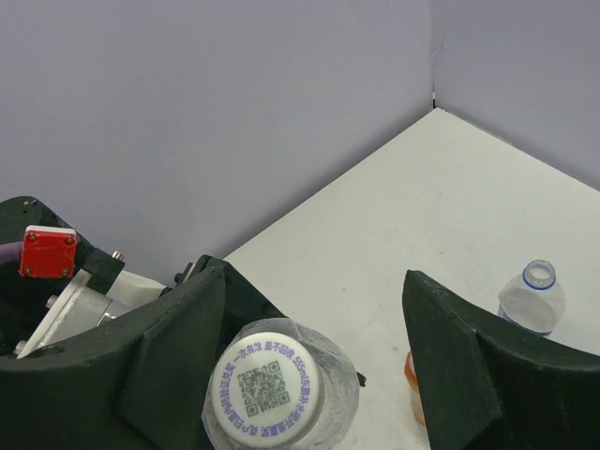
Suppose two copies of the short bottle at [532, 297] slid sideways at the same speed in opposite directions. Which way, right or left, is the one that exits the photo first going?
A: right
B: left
A

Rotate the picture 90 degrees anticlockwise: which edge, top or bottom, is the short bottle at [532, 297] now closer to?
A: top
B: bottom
A

